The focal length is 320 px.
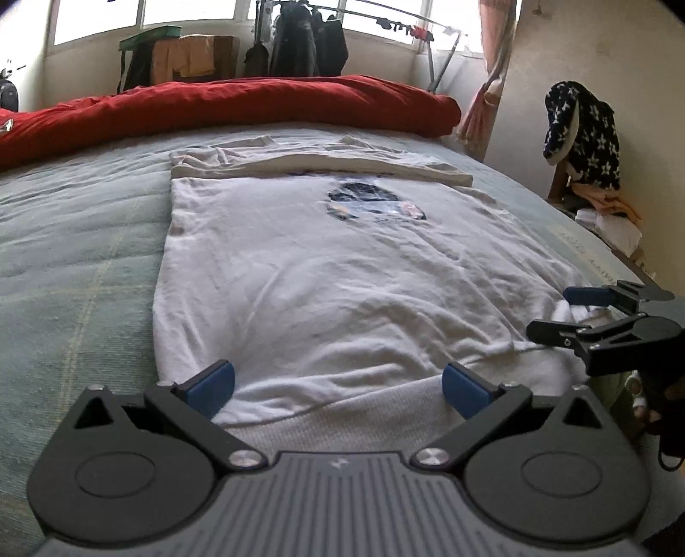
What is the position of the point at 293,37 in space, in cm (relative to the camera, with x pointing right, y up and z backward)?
(-22.7, 123.6, -119.4)

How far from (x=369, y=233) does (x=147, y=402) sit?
213 mm

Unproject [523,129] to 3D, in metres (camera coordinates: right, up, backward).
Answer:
(1.037, 0.898, -1.412)

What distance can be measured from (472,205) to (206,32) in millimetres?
2339

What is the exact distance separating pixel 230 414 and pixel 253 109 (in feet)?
2.360

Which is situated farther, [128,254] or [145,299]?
[128,254]

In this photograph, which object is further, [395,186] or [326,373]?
[395,186]

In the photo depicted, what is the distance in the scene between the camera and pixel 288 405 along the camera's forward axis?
12.8 centimetres

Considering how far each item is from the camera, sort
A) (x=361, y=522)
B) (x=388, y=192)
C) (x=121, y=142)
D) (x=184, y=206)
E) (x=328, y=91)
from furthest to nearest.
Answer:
(x=328, y=91), (x=121, y=142), (x=388, y=192), (x=184, y=206), (x=361, y=522)

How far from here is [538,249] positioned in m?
0.315

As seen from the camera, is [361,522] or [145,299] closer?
[361,522]

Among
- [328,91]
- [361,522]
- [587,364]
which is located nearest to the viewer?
[361,522]

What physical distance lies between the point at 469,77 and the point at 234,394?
2446 mm

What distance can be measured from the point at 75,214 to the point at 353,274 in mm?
293

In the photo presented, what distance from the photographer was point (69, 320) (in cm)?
13.8

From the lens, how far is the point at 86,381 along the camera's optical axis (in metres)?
0.112

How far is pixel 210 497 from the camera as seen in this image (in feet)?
0.154

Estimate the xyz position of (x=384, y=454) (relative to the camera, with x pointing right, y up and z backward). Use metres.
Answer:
(0.010, -0.035, -0.061)

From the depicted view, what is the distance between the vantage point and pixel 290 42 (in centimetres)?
121.0

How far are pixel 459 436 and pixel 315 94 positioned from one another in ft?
2.690

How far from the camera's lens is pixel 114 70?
1.366 meters

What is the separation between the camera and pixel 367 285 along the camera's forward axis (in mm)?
204

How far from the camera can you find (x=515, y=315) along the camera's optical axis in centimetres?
20.9
